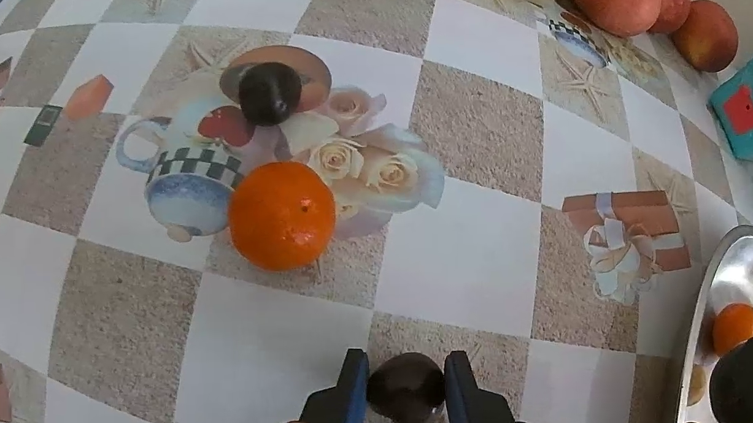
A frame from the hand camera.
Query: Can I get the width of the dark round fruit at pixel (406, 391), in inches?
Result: 1.0 in
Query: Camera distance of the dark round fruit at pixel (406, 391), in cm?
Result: 11.6 cm
